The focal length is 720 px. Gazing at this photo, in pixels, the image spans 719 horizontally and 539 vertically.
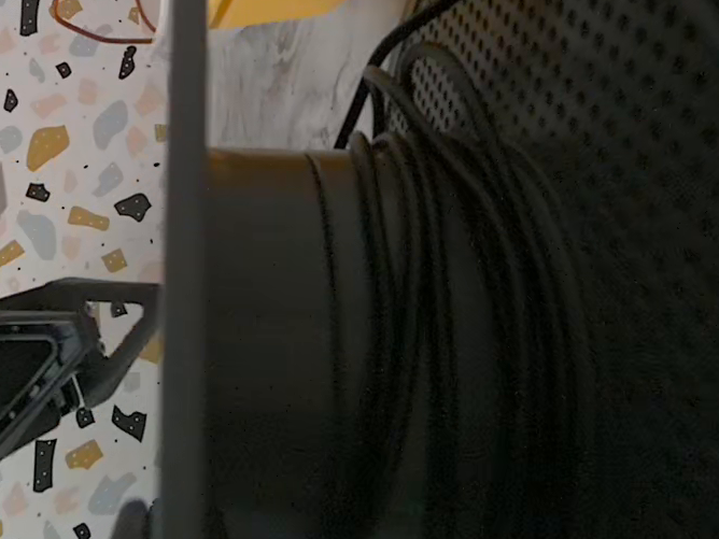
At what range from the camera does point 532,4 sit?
17.4cm

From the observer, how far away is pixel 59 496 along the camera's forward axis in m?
0.81

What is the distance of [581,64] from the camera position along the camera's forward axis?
0.16 m

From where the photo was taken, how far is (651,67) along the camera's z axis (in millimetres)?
145

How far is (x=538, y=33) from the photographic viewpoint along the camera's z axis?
173 mm

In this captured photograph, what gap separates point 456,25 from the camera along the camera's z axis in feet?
0.67

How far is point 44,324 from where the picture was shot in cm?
30.4

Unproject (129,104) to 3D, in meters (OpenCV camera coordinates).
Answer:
(-0.280, -0.186, 0.844)

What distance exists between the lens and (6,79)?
0.79 metres

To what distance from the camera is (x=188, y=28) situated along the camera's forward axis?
7.3 cm
